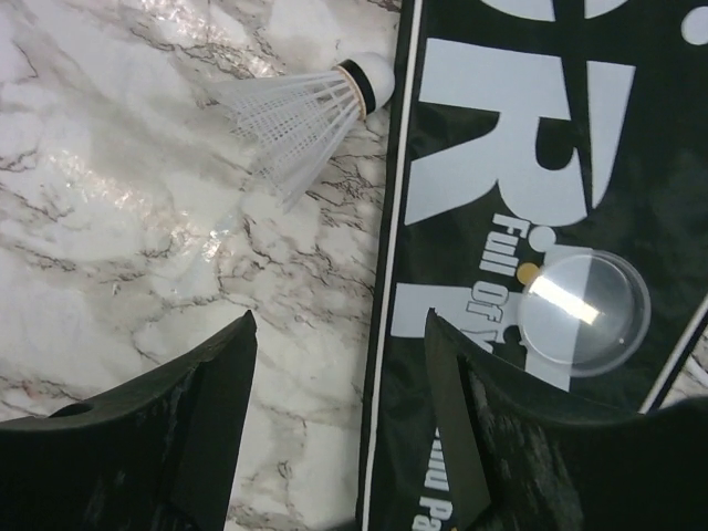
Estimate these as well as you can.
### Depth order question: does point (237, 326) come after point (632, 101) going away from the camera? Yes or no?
no

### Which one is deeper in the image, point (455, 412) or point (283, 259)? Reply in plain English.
Point (283, 259), by depth.

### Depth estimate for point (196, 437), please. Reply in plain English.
It's roughly 9.2 centimeters from the lens.

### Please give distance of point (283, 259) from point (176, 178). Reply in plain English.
I get 6.8 centimeters.

